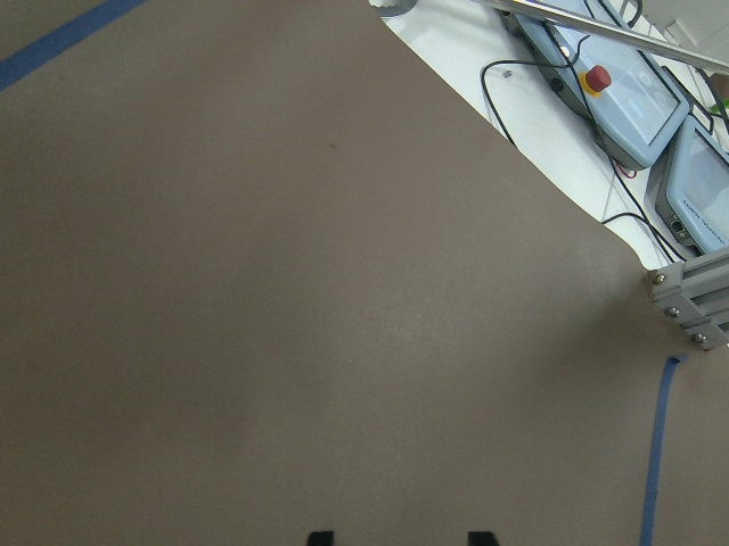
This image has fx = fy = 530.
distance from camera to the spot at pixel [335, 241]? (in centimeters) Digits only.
27.0

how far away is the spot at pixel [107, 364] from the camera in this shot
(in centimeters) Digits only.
19.7

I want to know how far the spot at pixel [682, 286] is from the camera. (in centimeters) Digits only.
37.1

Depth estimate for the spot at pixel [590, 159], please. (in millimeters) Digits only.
633

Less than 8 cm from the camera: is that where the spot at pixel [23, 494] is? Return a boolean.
False

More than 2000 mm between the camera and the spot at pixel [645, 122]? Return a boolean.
False

